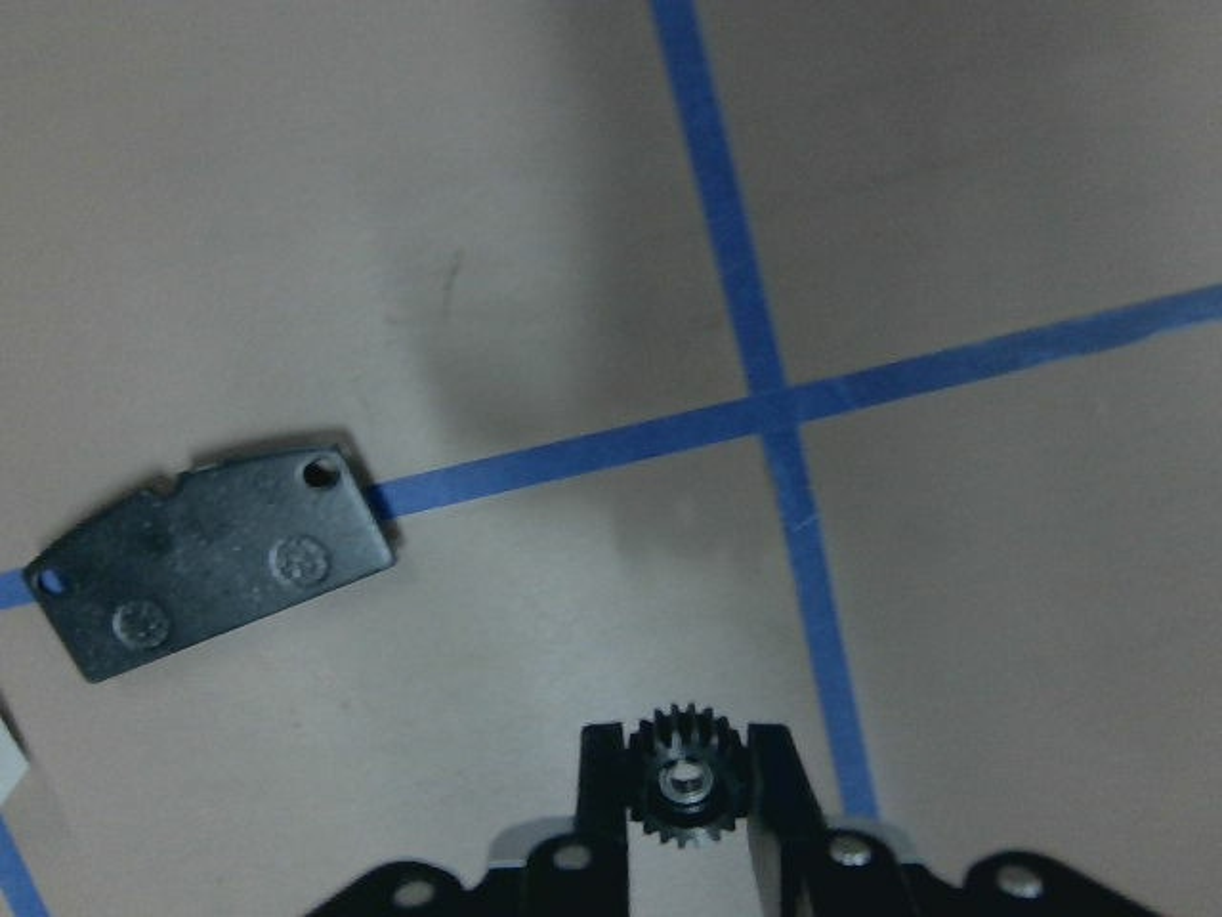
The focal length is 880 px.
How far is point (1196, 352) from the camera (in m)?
0.22
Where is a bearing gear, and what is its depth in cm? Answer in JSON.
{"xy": [684, 753], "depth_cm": 14.5}
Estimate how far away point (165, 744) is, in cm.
23.2
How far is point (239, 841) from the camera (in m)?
0.24
